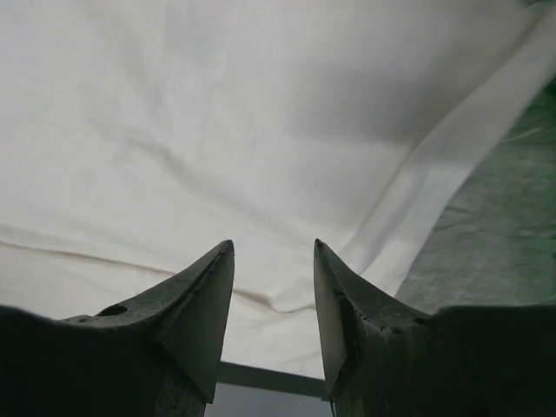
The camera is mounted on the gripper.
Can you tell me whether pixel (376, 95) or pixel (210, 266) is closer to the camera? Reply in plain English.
Pixel (210, 266) is nearer the lens.

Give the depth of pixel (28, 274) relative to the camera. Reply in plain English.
Estimated at 0.311 meters.

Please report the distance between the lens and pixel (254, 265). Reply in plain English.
It's 0.274 meters away.

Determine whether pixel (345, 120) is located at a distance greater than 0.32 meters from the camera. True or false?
false

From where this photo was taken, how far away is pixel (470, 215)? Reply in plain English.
About 0.223 meters.

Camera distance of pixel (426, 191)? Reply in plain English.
Maybe 0.214 meters.

